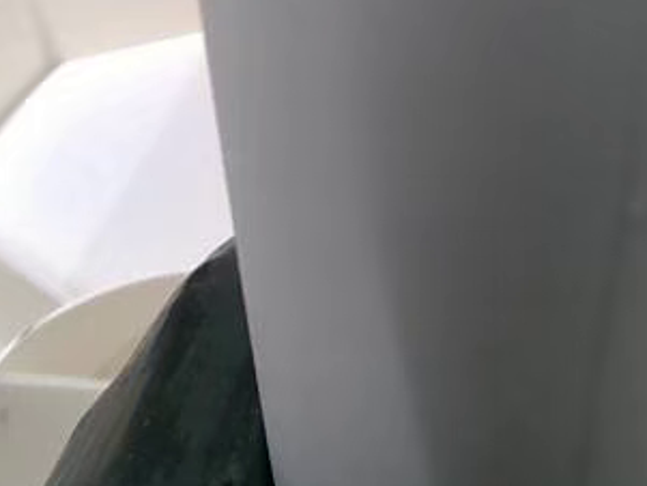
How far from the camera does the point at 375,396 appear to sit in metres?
0.054

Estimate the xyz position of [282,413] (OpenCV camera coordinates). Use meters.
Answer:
(-0.003, 0.011, 0.059)

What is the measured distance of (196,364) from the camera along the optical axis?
64mm

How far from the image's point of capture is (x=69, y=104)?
0.333 m

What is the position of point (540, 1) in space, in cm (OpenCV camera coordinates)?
(1.2, -1.3, 4.5)

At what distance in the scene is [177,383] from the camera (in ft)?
0.208

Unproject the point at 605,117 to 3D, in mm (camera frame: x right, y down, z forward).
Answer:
(16, -7, 48)

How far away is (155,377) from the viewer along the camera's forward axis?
0.211 feet

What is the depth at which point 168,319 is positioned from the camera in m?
0.069

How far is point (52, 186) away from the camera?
287 mm

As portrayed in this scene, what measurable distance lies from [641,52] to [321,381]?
28 mm

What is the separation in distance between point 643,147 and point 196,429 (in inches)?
1.34

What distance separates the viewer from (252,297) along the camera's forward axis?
2.28 inches

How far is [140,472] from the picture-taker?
0.192 ft
